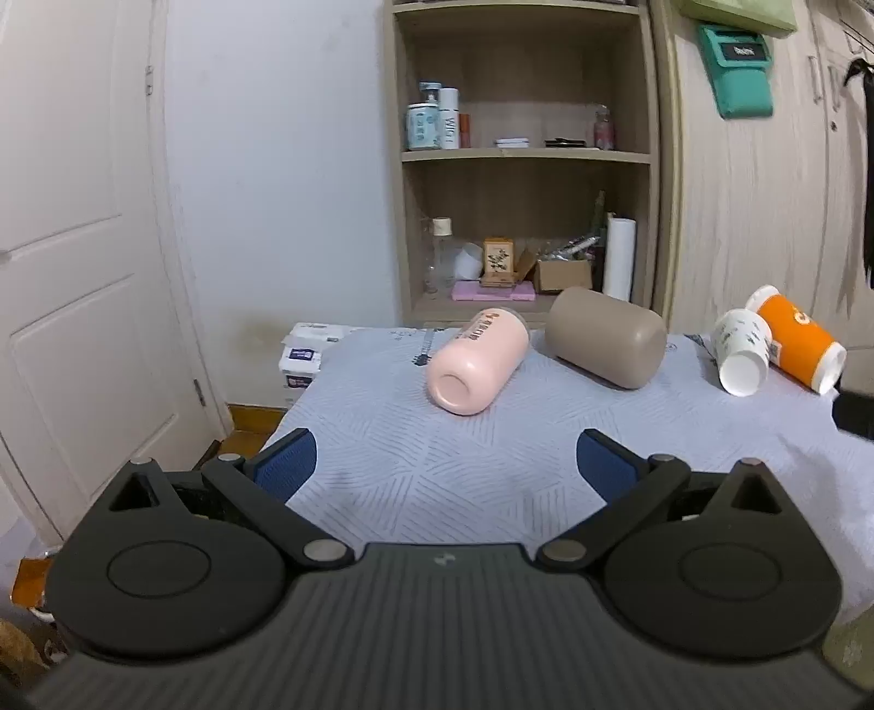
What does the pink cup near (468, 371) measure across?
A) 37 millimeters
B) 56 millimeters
B)
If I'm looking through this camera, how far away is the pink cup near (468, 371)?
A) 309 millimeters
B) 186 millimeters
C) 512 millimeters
A)
